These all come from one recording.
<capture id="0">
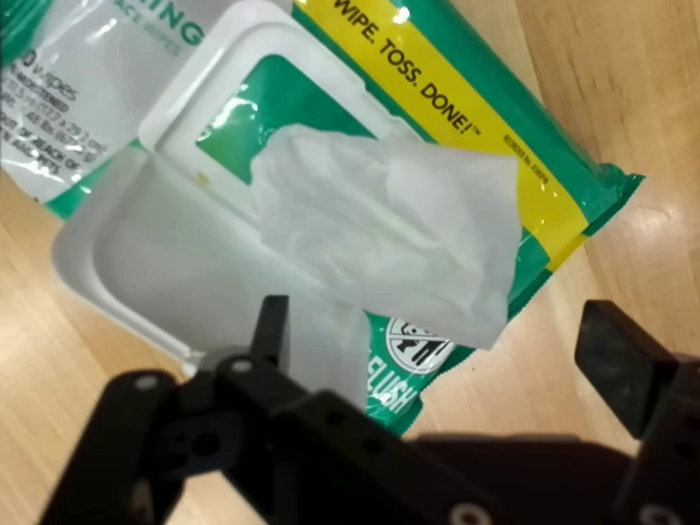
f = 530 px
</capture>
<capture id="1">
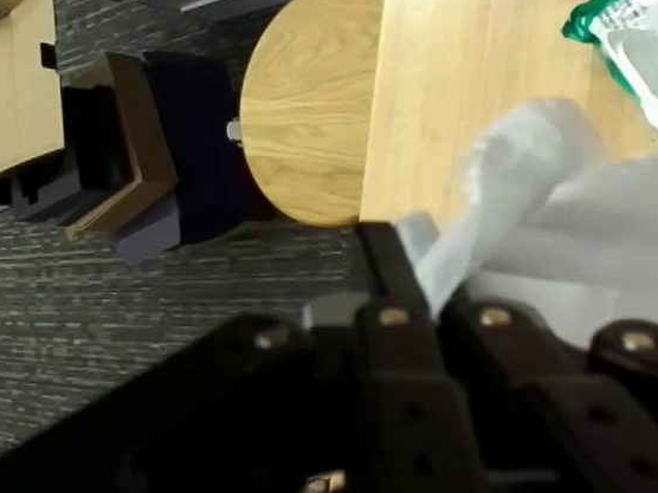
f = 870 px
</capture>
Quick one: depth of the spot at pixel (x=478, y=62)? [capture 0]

The spot at pixel (x=478, y=62) sits about 0.191 m away.

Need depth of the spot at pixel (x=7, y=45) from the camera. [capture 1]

Its depth is about 1.796 m.

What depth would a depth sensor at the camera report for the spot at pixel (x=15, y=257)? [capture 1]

Looks like 3.065 m.

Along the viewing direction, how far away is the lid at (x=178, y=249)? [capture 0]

0.166 m, roughly.

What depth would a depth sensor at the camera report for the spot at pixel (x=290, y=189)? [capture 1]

Around 1.232 m.

